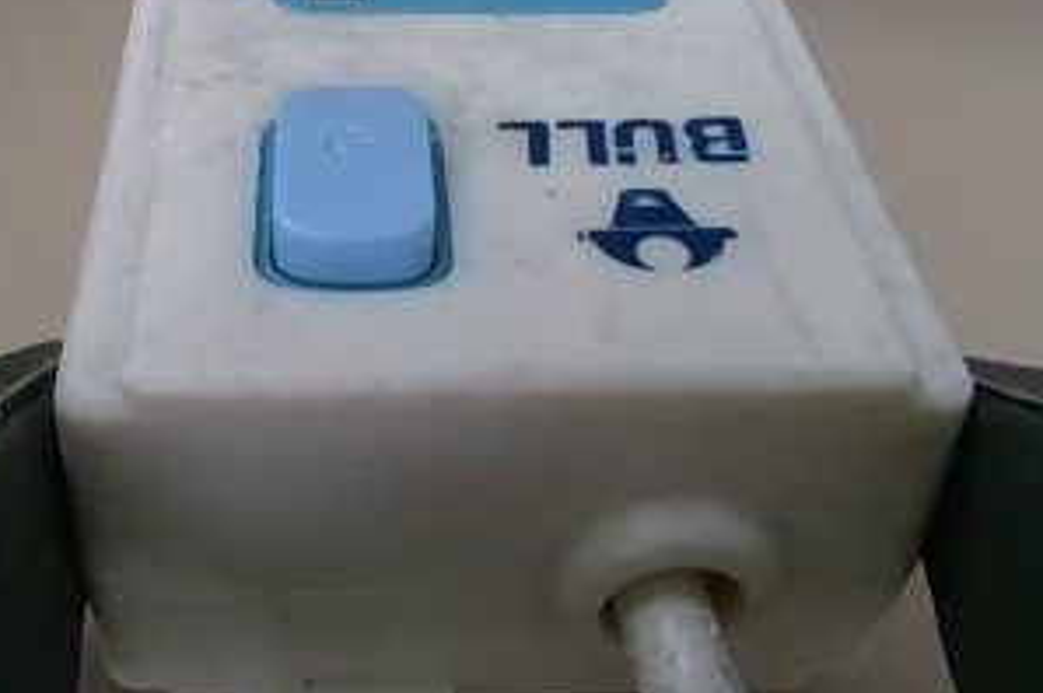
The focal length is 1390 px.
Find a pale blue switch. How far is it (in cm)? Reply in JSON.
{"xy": [344, 190], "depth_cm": 8.6}
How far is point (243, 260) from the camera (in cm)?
8.5
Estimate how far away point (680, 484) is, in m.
0.083
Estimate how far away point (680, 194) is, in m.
0.090
